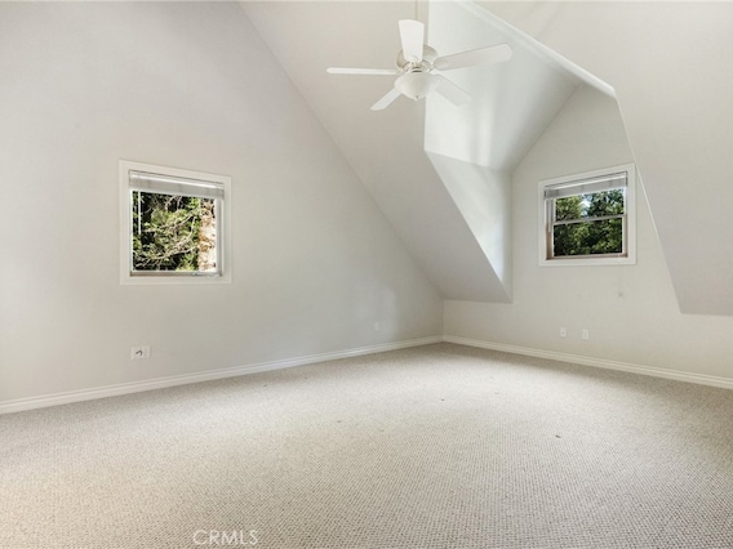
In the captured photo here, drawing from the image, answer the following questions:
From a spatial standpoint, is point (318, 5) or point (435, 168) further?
point (435, 168)

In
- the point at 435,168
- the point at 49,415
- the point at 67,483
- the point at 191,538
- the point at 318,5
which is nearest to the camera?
the point at 191,538

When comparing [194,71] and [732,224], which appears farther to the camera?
[194,71]

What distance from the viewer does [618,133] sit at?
416 centimetres

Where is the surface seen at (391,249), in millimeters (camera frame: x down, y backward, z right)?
(-329, -5427, 328)

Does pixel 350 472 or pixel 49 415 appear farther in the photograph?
pixel 49 415

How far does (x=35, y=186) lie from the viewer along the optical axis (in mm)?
3089

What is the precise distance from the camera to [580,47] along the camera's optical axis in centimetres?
257

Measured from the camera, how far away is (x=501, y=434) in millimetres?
2620

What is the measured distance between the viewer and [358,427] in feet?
9.05

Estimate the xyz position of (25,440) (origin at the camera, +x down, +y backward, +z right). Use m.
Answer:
(1.02, -2.54, -2.10)

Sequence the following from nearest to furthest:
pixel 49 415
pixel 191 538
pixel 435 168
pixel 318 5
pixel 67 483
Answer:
pixel 191 538 < pixel 67 483 < pixel 49 415 < pixel 318 5 < pixel 435 168

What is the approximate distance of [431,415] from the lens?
2.99 metres

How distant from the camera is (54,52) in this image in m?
3.16

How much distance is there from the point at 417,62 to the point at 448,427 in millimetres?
2269

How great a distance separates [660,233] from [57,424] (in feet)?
15.5

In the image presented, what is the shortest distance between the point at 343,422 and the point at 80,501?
1507mm

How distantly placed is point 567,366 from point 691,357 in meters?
1.07

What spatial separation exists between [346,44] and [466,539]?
3708 millimetres

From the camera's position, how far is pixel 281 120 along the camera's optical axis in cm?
438

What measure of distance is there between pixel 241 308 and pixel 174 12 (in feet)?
9.09

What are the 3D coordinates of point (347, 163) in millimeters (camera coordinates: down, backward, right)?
(-1334, -4952, -225)

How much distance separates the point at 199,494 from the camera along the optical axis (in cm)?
193
